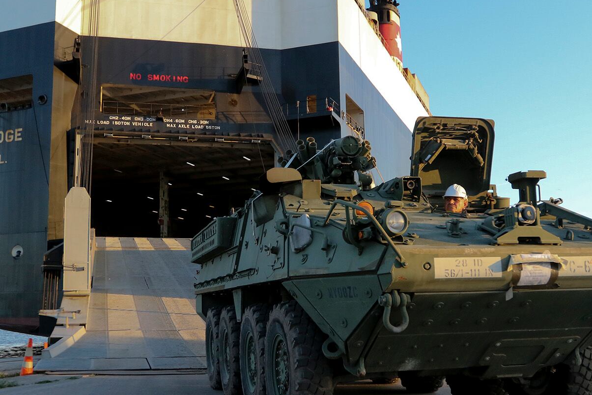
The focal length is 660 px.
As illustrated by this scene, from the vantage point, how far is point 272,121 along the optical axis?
2688 cm

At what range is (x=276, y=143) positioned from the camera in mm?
26749

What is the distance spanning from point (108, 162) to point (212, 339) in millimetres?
24003

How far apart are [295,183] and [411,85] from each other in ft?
154

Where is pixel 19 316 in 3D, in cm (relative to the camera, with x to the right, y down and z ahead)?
(-1025, 441, 2401)

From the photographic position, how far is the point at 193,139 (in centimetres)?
2613

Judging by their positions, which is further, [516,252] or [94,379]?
[94,379]

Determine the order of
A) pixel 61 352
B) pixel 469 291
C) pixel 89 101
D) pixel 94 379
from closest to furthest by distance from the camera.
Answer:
pixel 469 291
pixel 94 379
pixel 61 352
pixel 89 101

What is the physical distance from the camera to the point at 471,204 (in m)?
6.60

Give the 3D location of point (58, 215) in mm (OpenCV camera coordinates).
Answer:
(-8883, 678, 24328)

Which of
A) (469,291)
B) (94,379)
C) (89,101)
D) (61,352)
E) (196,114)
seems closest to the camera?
(469,291)

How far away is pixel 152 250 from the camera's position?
24.0 metres

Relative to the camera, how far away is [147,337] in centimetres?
1382

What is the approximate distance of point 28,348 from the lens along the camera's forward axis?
11494mm

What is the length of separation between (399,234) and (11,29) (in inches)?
1005

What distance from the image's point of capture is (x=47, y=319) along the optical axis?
71.1ft

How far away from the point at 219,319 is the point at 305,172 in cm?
222

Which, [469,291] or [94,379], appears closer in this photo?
[469,291]

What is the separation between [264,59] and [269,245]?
23381 mm

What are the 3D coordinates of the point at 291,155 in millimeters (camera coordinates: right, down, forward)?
(-62, -563, 8864)

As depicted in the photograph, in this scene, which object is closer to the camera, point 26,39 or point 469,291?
point 469,291

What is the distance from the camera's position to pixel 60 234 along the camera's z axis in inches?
952

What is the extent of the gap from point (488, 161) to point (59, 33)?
22.2m
